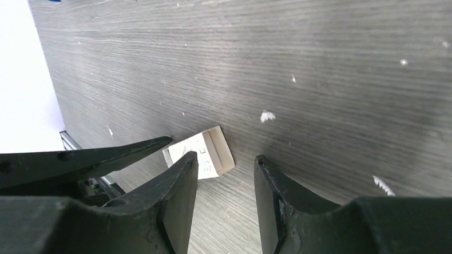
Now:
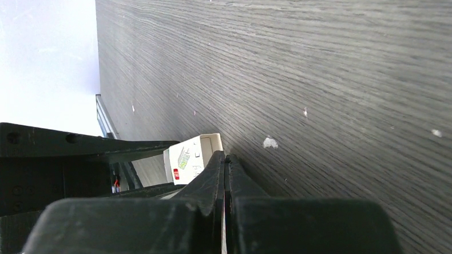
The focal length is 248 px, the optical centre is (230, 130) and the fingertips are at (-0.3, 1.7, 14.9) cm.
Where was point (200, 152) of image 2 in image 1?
[204, 148]
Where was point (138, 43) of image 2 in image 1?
[103, 65]
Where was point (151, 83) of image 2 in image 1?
[128, 100]
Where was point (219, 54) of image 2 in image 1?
[198, 51]
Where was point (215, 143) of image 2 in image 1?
[216, 136]
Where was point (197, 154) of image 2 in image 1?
[202, 150]
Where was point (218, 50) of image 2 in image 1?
[196, 48]
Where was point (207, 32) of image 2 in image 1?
[180, 35]
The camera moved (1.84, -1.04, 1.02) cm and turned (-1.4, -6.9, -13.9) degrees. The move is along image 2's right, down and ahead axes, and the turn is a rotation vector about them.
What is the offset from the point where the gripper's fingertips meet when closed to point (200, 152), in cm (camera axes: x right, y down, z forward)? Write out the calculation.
In image 1: (204, 148)
Lens distortion: small
Without the rotation = (204, 148) rotated by (1.4, 6.9, 13.9) degrees = (231, 139)
Parallax in x = 231 - 200 = 31 px
Pixels from centre = 231 - 230 = 1 px
Depth = (focal length * move right - pixels from centre * move ahead) / parallax = (248 * 1.84 - 1 * 1.02) / 31 = (456.32 - 1.02) / 31 = 455.3 / 31 = 14.7 cm
Right of the camera = (x - centre x) * depth / focal length = (200 - 230) * 14.7 / 248 = -1.8 cm
Down from the camera = (y - centre y) * depth / focal length = (152 - 130) * 14.7 / 248 = 1.3 cm
From the fingertips = (right, down, depth) - fingertips = (-1.8, 1.3, 14.7) - (-0.3, 1.7, 14.9) = (-1.5, -0.4, -0.2) cm
Between the fingers? yes
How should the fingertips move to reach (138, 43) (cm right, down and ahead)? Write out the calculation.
In image 1: (103, 65)
Lens distortion: small
Without the rotation = (103, 65) rotated by (1.4, 6.9, 13.9) degrees = (156, 38)
Parallax in x = 156 - 138 = 18 px
Pixels from centre = 156 - 230 = -74 px
Depth = (focal length * move right - pixels from centre * move ahead) / parallax = (248 * 1.84 - (-74) * 1.02) / 18 = (456.32 - (-75.48)) / 18 = 531.8 / 18 = 29.5 cm
Right of the camera = (x - centre x) * depth / focal length = (138 - 230) * 29.5 / 248 = -10.9 cm
Down from the camera = (y - centre y) * depth / focal length = (43 - 130) * 29.5 / 248 = -10.3 cm
From the fingertips = (right, down, depth) - fingertips = (-10.9, -10.3, 29.5) - (-0.3, 1.7, 14.9) = (-10.6, -12.0, 14.6) cm
Between the fingers? no
